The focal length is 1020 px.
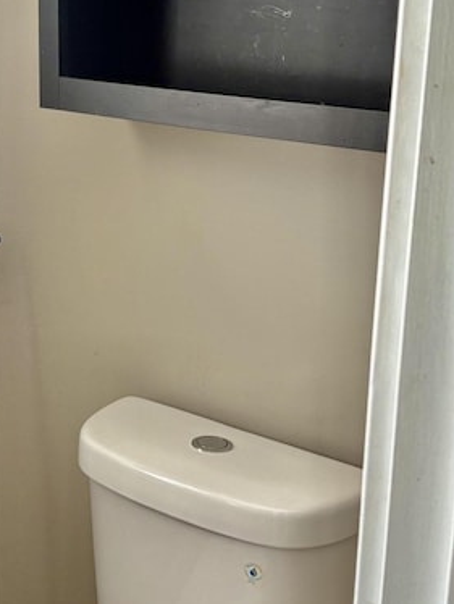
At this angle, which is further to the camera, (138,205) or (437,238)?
(138,205)

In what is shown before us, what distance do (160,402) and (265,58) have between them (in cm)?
54

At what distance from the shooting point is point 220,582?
1349mm

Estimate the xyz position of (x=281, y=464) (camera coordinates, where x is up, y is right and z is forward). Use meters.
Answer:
(-0.22, 0.07, 1.38)

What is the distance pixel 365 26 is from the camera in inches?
51.1

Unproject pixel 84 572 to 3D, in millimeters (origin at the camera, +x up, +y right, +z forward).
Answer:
(-455, -240, 1742)

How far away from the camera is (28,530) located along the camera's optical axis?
1.81 m

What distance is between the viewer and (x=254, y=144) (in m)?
1.39

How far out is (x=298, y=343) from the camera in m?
1.42

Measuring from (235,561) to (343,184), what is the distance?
504 millimetres

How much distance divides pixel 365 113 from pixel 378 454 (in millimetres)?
653

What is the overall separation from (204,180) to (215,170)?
0.08 ft

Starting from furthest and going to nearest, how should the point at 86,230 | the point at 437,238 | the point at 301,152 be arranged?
1. the point at 86,230
2. the point at 301,152
3. the point at 437,238

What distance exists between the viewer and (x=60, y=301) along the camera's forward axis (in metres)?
1.66

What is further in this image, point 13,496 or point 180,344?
point 13,496

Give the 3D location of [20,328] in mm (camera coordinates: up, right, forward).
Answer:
(-44, -351, 1728)

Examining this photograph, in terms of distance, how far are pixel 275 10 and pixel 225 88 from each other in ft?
0.42

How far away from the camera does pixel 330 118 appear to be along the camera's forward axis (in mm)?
1101

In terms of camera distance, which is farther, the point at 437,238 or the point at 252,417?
the point at 252,417

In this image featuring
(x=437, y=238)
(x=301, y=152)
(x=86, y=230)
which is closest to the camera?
(x=437, y=238)

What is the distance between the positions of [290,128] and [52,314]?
68 centimetres

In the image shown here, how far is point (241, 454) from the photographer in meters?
1.39

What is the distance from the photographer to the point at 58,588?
1.79 m
